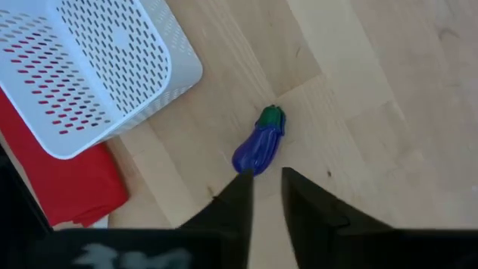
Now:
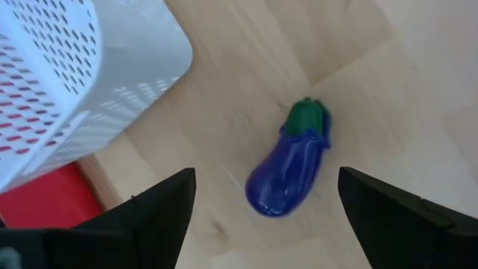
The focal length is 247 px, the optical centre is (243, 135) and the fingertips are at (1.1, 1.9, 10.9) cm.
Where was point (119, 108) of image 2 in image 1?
[157, 103]
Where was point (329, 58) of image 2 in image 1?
[287, 82]
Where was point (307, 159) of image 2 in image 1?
[270, 141]
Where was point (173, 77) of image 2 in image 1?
[190, 85]
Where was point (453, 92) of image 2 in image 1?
[353, 107]
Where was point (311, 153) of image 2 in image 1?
[273, 137]
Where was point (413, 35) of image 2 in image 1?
[333, 74]
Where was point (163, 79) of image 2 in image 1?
[185, 87]
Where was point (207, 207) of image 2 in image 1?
[204, 176]
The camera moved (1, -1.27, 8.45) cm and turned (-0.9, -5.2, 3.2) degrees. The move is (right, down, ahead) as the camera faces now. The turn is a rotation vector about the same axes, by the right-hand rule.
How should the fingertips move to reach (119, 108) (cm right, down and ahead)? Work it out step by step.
In image 1: (157, 103)
Lens distortion: small
Without the rotation = (157, 103) rotated by (0.9, 5.2, -3.2) degrees = (180, 104)
Shift in x = 180 − 119 = 61 px
Pixels from centre = 180 − 243 = -63 px
Depth = (focal length × move right − pixels from centre × move ahead) ÷ shift = (247 × 1 − (-63) × 8.45) ÷ 61 = (247 − (-532.35)) ÷ 61 = 779.35 ÷ 61 = 12.8 cm
Right of the camera = (x − centre x) × depth ÷ focal length = (119 − 243) × 12.8 ÷ 247 = -6.4 cm
Down from the camera = (y − centre y) × depth ÷ focal length = (108 − 135) × 12.8 ÷ 247 = -1.4 cm
From the fingertips = (right, down, depth) − fingertips = (-6.4, -1.4, 12.8) − (1.1, 1.9, 10.9) = (-7.5, -3.3, 1.9) cm
Between the fingers? no
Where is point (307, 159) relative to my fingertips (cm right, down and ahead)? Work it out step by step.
In image 1: (270, 141)
Lens distortion: small
Without the rotation = (270, 141) rotated by (0.9, 5.2, -3.2) degrees = (293, 135)
Shift in y = 135 − 159 = -24 px
Pixels from centre = 135 − 135 = 0 px
Depth = (focal length × move down − pixels from centre × move ahead) ÷ shift = (247 × (-1.27) − 0 × 8.45) ÷ (-24) = (-313.69 − 0) ÷ (-24) = -313.69 ÷ (-24) = 13.1 cm
Right of the camera = (x − centre x) × depth ÷ focal length = (307 − 243) × 13.1 ÷ 247 = 3.4 cm
Down from the camera = (y − centre y) × depth ÷ focal length = (159 − 135) × 13.1 ÷ 247 = 1.3 cm
From the fingertips = (right, down, depth) − fingertips = (3.4, 1.3, 13.1) − (1.1, 1.9, 10.9) = (2.3, -0.6, 2.2) cm
Between the fingers? no
